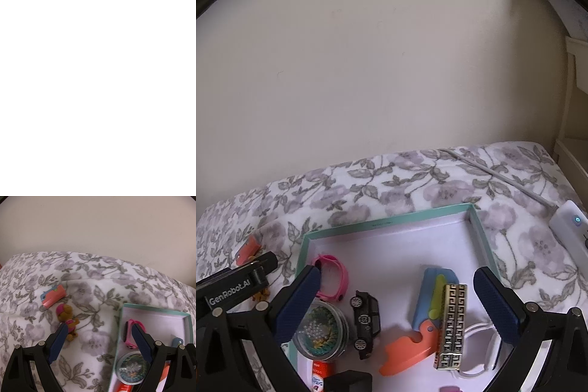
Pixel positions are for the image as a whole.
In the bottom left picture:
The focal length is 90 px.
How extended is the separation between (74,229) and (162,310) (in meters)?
0.41

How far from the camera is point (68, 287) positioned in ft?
0.83

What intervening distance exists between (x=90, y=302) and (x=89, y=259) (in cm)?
17.8

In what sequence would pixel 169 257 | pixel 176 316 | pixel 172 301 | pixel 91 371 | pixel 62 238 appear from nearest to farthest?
pixel 91 371, pixel 176 316, pixel 172 301, pixel 169 257, pixel 62 238

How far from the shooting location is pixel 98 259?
326 millimetres

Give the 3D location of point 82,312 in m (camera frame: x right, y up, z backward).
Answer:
(-0.036, -0.042, -0.214)

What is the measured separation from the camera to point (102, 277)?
0.28 metres

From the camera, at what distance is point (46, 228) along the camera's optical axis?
30.3 cm

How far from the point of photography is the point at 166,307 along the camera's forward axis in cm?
21.6

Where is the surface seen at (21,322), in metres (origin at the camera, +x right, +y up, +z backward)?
(-0.220, -0.078, -0.187)

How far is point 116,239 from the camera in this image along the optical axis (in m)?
0.29

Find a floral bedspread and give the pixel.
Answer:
(93,289)

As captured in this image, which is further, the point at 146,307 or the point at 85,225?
the point at 85,225

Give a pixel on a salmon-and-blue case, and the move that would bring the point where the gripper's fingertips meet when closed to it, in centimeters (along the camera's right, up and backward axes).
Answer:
[54,295], offset (-11.3, 3.9, -8.7)

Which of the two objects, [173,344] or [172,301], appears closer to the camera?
[173,344]

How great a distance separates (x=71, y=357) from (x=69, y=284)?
187 mm

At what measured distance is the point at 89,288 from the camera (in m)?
0.24

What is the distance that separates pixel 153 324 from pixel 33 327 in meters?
0.30

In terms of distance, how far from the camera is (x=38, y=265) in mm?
327
